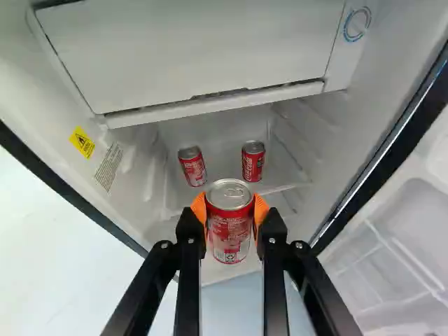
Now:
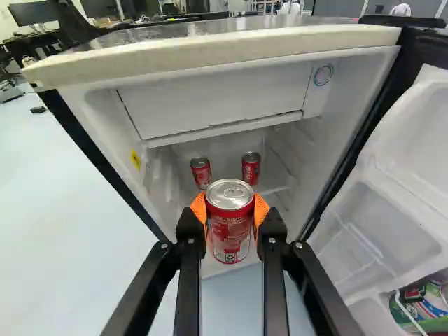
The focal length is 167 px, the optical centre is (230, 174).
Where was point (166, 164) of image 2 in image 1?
[149, 153]
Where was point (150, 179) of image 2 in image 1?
[111, 171]
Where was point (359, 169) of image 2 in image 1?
[420, 159]
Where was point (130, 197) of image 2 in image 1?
[75, 196]
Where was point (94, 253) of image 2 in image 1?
[79, 255]
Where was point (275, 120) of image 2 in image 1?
[286, 92]
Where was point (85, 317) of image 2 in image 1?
[64, 327]
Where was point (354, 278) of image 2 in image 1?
[389, 309]
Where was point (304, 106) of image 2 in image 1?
[328, 73]
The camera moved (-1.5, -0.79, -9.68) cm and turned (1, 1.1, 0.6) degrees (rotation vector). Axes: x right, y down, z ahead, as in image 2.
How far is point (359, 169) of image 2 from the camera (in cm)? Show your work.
Match in image 1: (420, 159)
Lens distortion: too large to triangulate
Depth by eye ~ 26.8 cm
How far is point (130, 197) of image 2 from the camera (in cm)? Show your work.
Match in image 1: (75, 196)
Lens distortion: small
Corrected for the turn = (75, 196) rotated by (-1, -1.1, -0.6) degrees = (69, 201)
Shift in x = 69 - 130 = -61 px
Pixels from centre = 69 - 230 = -161 px
Depth = (focal length * move right - pixels from centre * move ahead) / shift = (167 * (-1.5) - (-161) * (-9.68)) / (-61) = (-250.5 - 1558.48) / (-61) = -1808.98 / (-61) = 29.7 cm
